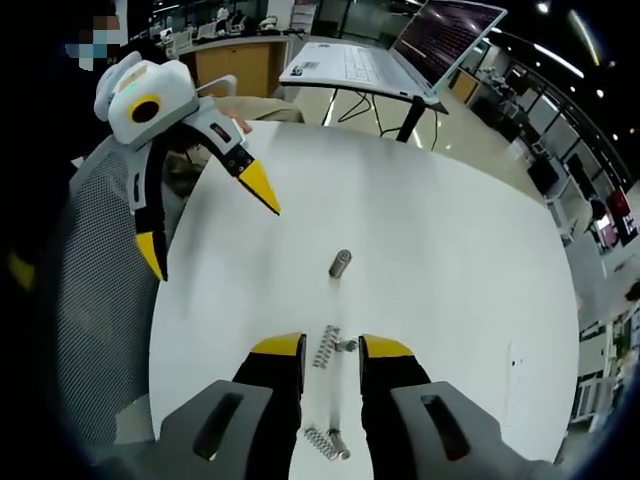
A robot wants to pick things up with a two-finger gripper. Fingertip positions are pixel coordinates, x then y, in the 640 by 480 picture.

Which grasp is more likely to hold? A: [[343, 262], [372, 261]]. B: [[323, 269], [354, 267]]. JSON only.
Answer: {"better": "B", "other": "finger_hits_object"}

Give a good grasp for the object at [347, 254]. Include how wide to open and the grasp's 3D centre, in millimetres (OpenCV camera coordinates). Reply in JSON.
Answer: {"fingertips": [[324, 279], [352, 252]], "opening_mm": 48, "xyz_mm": [13, 24, 240]}

